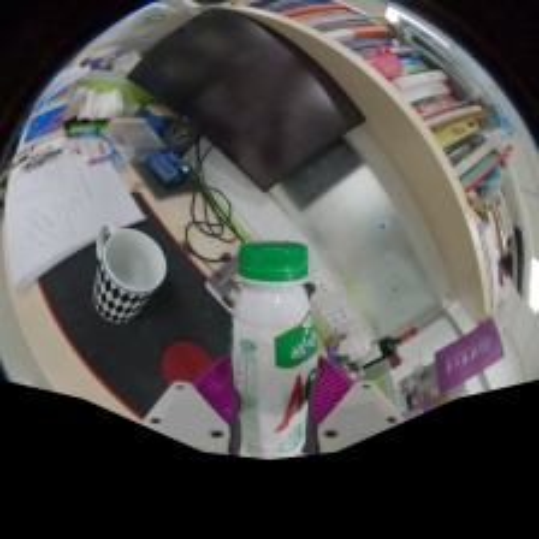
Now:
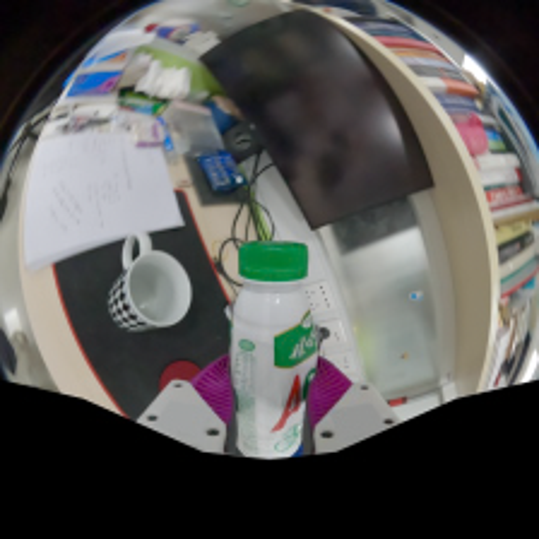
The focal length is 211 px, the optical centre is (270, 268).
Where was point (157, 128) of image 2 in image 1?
[103, 145]
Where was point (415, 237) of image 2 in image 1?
[365, 173]
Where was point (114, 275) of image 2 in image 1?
[93, 271]
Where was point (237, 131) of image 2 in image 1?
[173, 129]
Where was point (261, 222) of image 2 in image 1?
[217, 203]
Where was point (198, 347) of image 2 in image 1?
[190, 326]
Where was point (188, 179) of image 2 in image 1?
[140, 180]
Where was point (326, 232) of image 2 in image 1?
[277, 191]
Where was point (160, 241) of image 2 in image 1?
hidden
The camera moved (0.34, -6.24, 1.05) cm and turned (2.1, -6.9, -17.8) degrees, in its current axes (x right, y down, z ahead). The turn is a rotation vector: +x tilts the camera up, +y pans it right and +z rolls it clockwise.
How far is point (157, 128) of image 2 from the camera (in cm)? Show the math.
Match in image 1: (103, 145)
Lens distortion: too large to triangulate
Depth ≈ 31.6 cm
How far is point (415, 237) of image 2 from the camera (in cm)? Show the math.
Match in image 1: (365, 173)
Lens distortion: too large to triangulate
Depth ≈ 44.0 cm
